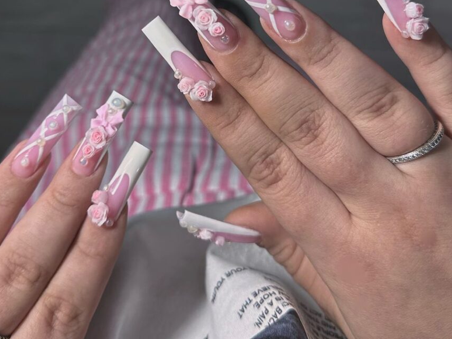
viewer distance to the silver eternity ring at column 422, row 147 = 28.3 cm
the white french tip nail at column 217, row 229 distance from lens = 32.2 cm
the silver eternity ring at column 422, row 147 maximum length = 1.9 cm
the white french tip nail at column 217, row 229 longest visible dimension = 3.0 cm
